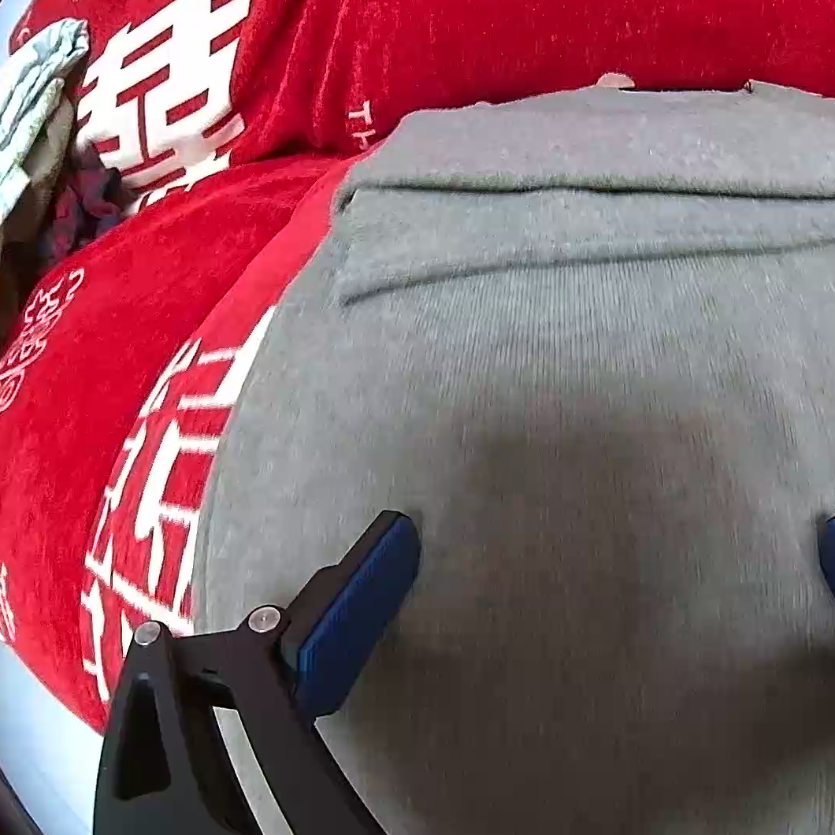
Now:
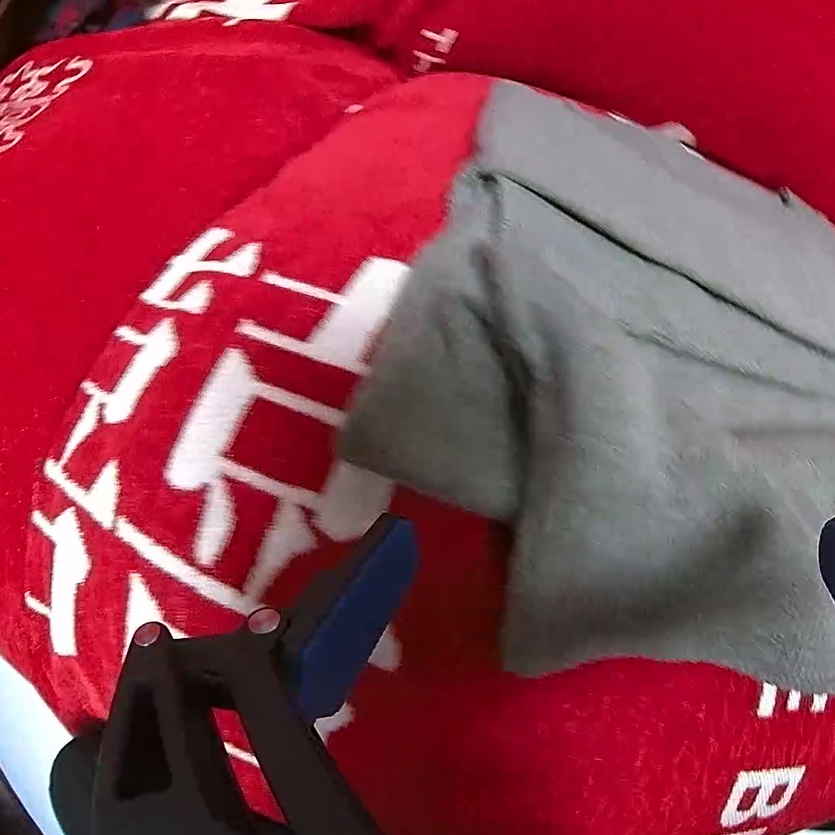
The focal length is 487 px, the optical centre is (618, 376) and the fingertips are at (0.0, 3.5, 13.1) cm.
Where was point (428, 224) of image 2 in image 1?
[304, 260]
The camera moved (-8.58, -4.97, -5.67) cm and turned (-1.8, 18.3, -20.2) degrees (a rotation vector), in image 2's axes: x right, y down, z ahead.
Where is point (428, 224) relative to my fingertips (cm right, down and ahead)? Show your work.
Same point in image 1: (304, 260)
Lens distortion: too large to triangulate
Depth by eye ≈ 20.2 cm
Right of the camera ≈ -8.6 cm
Down from the camera ≈ -6.9 cm
From the fingertips = (right, down, depth) - fingertips = (-8.6, -6.9, 20.2) - (0.0, 3.5, 13.1) = (-8.6, -10.4, 7.1) cm
Would the fingertips close on that exact spot? no
